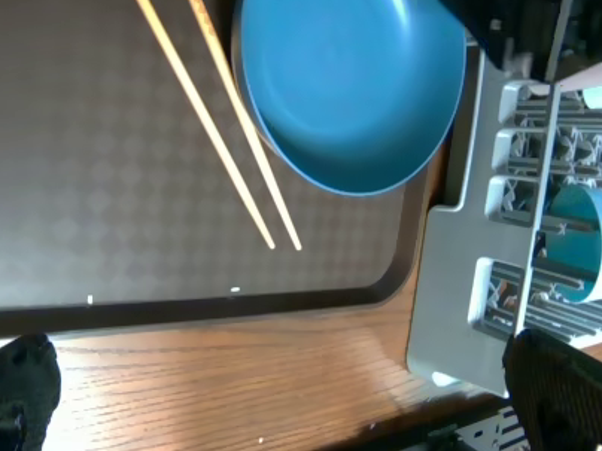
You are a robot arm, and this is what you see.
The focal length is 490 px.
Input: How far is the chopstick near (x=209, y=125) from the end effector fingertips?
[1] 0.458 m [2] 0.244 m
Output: [2]
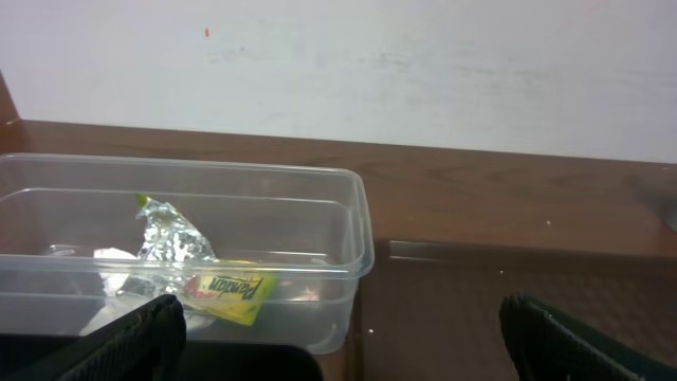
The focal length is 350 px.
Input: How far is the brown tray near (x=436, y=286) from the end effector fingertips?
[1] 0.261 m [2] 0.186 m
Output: [1]
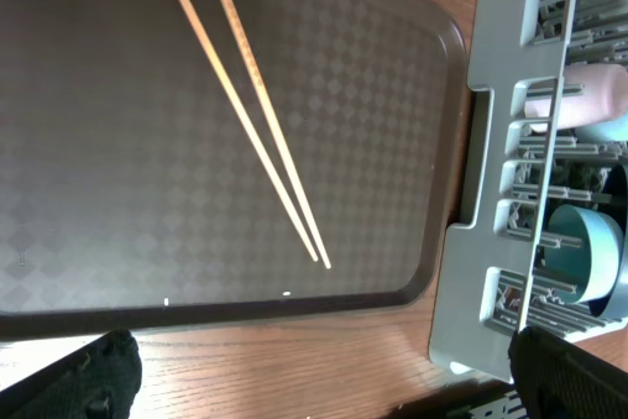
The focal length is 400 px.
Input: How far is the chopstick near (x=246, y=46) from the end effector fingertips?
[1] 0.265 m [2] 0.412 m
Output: [1]
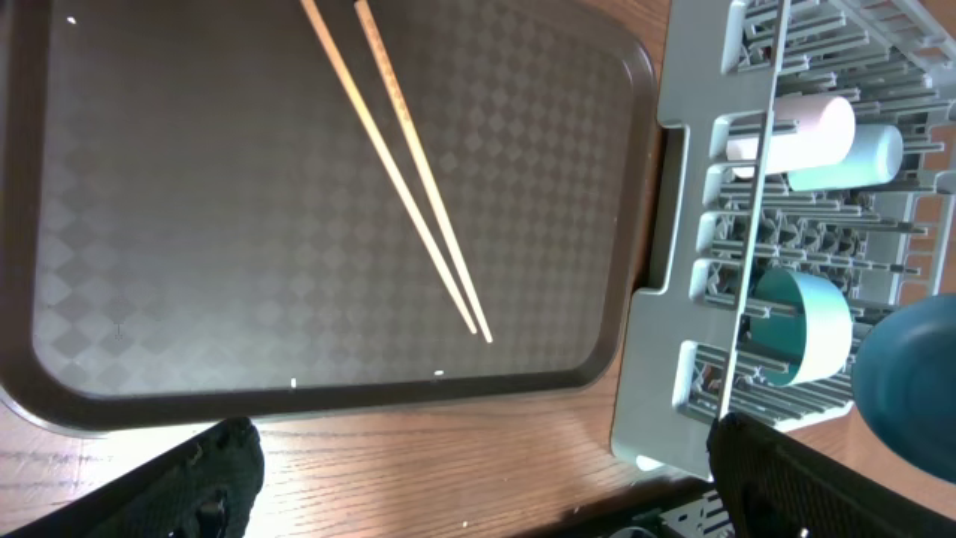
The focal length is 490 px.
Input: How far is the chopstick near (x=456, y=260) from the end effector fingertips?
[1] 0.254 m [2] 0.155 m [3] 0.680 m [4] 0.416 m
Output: [1]
